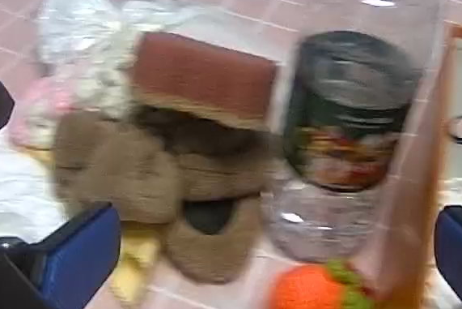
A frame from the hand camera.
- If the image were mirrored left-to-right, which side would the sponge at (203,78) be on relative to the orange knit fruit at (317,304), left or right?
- right
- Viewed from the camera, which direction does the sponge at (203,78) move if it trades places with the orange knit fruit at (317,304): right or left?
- right
